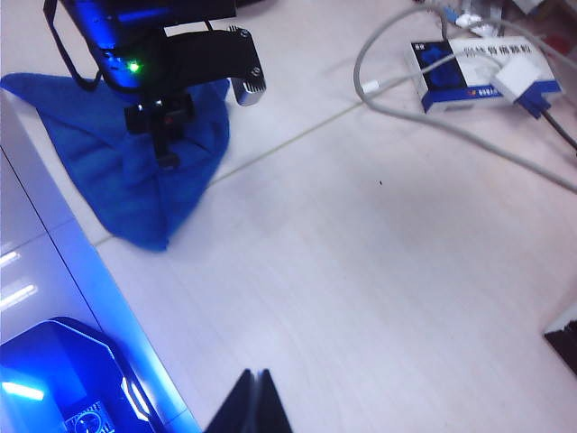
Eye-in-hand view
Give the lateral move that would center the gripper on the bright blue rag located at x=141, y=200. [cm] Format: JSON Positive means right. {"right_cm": -14.7}
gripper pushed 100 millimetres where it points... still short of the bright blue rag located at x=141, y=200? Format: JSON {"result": true}
